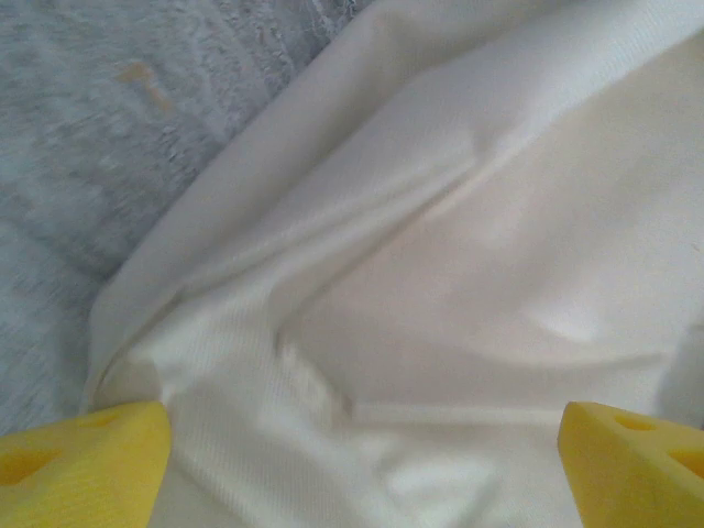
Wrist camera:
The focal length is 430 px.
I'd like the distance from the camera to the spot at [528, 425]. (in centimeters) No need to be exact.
16 cm
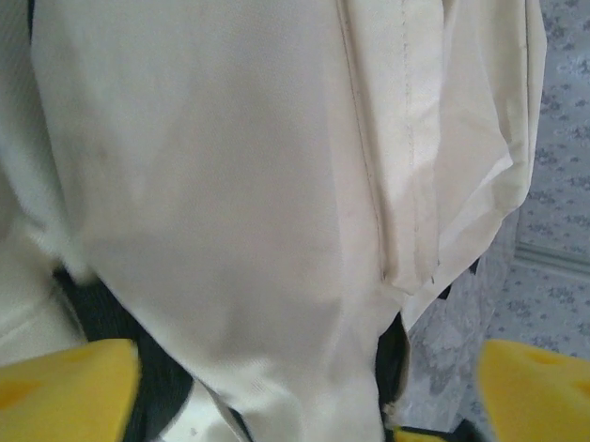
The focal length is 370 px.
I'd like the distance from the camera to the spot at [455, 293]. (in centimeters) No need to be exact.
51 cm
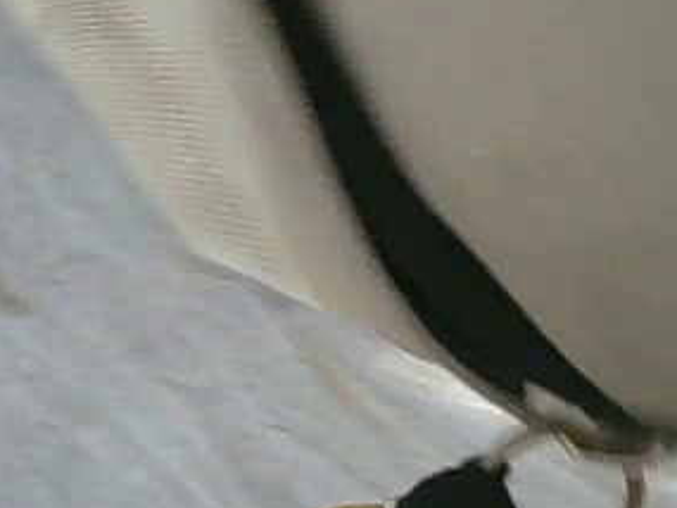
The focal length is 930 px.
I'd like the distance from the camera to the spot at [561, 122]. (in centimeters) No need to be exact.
13 cm
